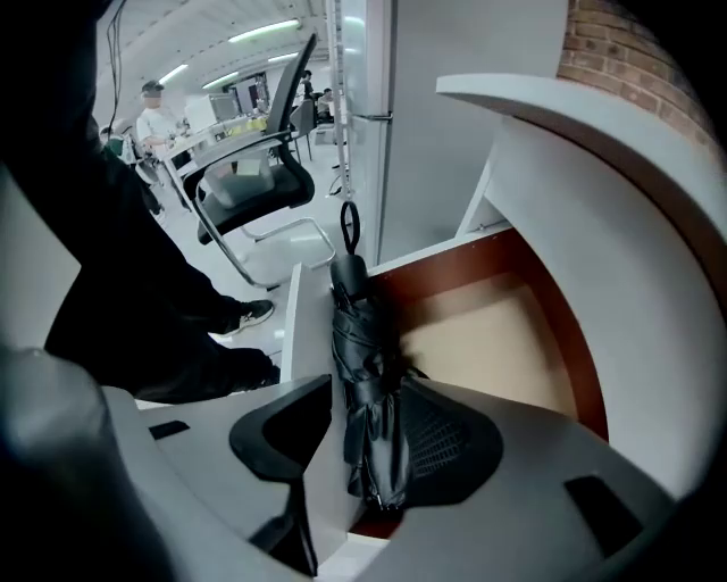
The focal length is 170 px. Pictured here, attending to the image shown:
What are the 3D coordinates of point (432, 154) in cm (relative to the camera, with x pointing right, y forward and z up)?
(17.3, 34.9, 34.8)

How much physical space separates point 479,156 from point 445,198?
6.38 inches

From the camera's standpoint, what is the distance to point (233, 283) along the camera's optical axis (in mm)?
771

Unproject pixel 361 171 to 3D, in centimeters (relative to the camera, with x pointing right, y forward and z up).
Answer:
(-0.6, 43.2, 34.4)

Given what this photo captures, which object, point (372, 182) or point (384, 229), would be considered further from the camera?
point (384, 229)

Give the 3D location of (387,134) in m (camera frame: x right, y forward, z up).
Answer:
(0.054, 0.303, 0.351)

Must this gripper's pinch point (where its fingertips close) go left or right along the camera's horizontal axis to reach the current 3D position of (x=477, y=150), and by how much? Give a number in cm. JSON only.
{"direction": "right", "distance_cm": 31.8}

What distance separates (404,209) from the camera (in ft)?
1.597

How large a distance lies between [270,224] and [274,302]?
576 mm

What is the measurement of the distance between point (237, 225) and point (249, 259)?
0.427 metres

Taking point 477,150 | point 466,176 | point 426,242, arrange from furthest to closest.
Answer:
point 426,242, point 466,176, point 477,150

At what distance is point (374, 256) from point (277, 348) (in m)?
0.531

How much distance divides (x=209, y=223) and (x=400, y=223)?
23.97 inches

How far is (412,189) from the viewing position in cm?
43.2

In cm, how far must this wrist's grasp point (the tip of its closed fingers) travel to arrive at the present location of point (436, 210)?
56.2

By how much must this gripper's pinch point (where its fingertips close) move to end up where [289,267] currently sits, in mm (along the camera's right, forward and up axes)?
(-375, 724, 173)

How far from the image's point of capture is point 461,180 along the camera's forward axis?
0.416 meters

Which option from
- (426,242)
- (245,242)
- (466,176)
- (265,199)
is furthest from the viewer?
(245,242)

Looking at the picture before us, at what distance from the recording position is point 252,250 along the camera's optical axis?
87.2 centimetres

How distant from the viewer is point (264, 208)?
498mm

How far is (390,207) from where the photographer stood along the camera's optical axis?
1.557ft

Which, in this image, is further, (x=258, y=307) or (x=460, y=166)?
(x=258, y=307)

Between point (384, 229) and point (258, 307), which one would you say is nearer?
point (384, 229)

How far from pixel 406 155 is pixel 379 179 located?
3.50 inches

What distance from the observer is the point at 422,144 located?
1.078ft

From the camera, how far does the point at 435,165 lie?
0.376 metres
